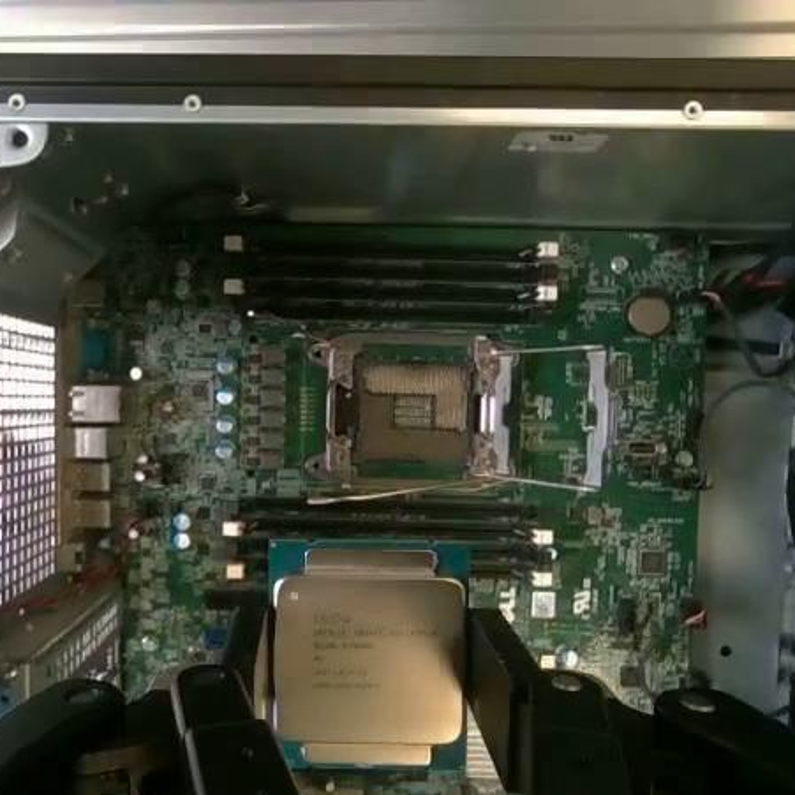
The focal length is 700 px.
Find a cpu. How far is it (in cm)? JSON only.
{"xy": [371, 661], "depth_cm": 13.4}
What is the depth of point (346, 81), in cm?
19.2
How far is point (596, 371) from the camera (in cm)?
28.9
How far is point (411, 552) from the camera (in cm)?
14.6
